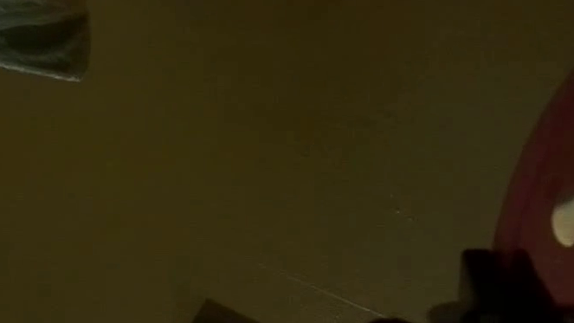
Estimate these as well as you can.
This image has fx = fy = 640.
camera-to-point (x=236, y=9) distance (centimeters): 71
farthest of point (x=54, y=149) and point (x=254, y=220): point (x=54, y=149)
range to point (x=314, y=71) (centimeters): 66
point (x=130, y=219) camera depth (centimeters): 80
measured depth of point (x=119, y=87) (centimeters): 81
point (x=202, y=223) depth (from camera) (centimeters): 73
